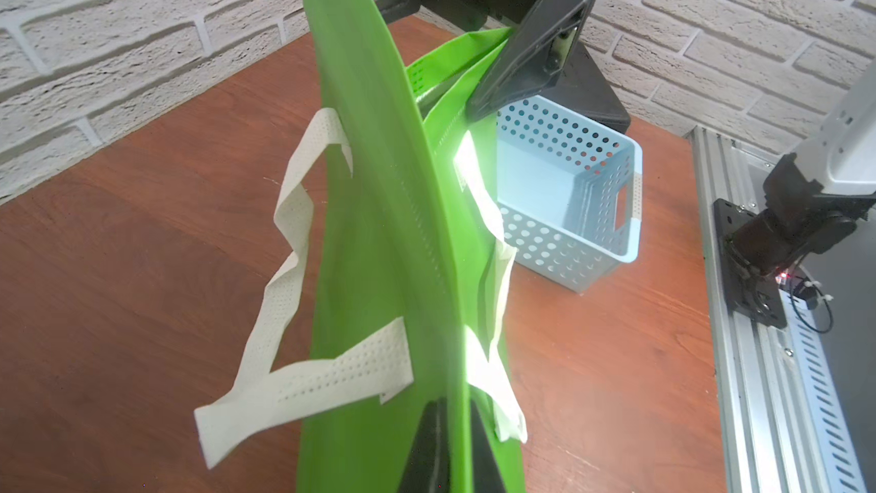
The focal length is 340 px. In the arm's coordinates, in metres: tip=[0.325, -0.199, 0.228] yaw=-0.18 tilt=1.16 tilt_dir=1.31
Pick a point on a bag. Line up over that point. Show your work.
Bag: at (416, 448)
Going straight down, the gripper lands at: (452, 411)
Gap right in the picture ≈ -0.011 m
Gap up in the picture ≈ -0.011 m
Picture right, in the arm's axes = (cos(yaw), sin(yaw)) = (cos(-0.18), sin(-0.18)) = (0.984, -0.179)
Picture up, in the arm's axes = (-sin(yaw), cos(yaw)) = (0.179, 0.984)
Move = gap right × picture right + gap up × picture up = -0.011 × (0.984, -0.179) + (-0.011) × (0.179, 0.984) = (-0.013, -0.009) m
Goal = tip + move = (0.325, -0.199) + (-0.013, -0.009) = (0.312, -0.208) m
Length of the move = √((-0.013)² + (-0.009)²) = 0.016 m
Lined up to begin with (within 0.02 m)? 0.016 < 0.02, so yes
